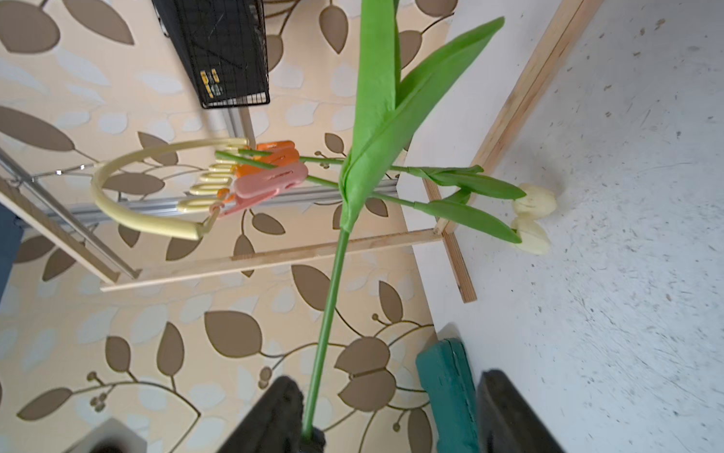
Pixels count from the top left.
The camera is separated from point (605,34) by 29 centimeters.
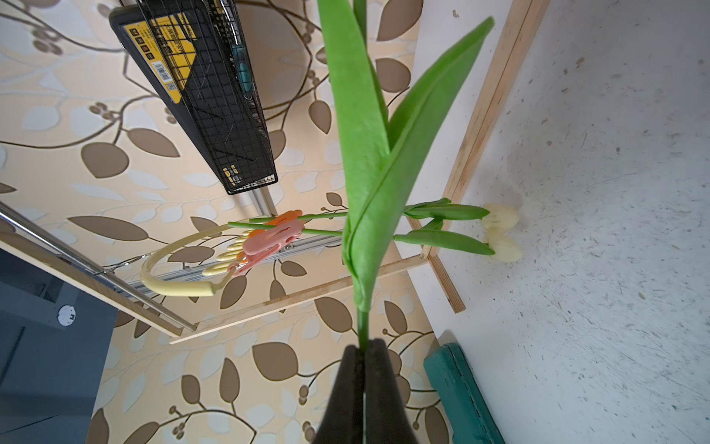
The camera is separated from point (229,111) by 34 centimeters.
